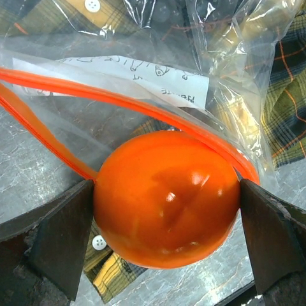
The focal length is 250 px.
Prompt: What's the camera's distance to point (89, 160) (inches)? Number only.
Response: 8.9

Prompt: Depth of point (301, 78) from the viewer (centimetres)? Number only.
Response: 26.4

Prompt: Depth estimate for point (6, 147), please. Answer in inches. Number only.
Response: 8.3

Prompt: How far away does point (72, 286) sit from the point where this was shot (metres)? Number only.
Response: 0.112

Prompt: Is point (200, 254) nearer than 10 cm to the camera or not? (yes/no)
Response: No.

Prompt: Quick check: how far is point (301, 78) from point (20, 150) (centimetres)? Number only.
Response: 29.1

